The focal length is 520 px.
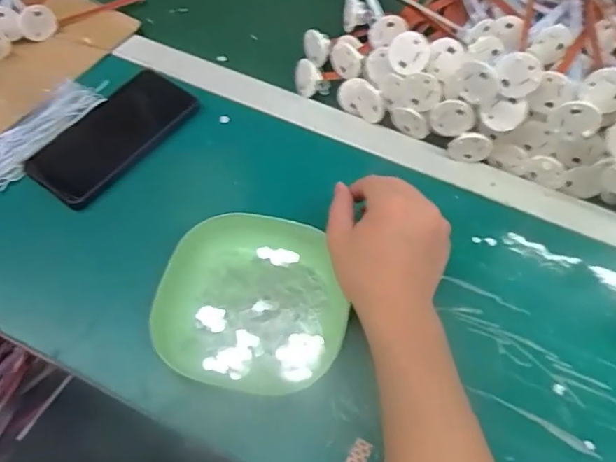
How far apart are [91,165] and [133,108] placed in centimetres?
7.2

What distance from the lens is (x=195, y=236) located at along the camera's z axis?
413 mm

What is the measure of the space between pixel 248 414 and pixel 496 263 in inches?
9.57

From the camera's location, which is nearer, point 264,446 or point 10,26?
point 264,446

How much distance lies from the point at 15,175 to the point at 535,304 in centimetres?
46.3

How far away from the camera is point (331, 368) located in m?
0.391

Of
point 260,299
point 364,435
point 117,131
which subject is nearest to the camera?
point 364,435

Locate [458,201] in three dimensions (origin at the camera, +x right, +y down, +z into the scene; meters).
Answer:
(0.139, -0.028, 0.480)

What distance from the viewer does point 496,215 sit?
0.475m

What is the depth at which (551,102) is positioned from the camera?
44.5 centimetres

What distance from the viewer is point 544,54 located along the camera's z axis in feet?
1.657

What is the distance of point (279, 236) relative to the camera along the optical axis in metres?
0.429

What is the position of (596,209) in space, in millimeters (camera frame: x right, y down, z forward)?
(271, -20, 486)

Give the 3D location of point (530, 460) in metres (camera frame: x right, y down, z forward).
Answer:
(0.160, 0.165, 0.371)

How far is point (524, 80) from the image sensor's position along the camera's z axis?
1.419 ft

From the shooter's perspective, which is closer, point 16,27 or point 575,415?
point 575,415

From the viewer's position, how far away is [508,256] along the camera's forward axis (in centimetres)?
45.3

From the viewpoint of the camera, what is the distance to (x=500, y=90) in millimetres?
443

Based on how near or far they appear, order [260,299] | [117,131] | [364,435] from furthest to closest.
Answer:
[117,131] → [260,299] → [364,435]

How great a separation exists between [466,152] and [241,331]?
0.890ft

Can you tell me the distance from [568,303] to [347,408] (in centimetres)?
20.9

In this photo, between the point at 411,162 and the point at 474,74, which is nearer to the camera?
the point at 474,74

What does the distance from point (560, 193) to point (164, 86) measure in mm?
397
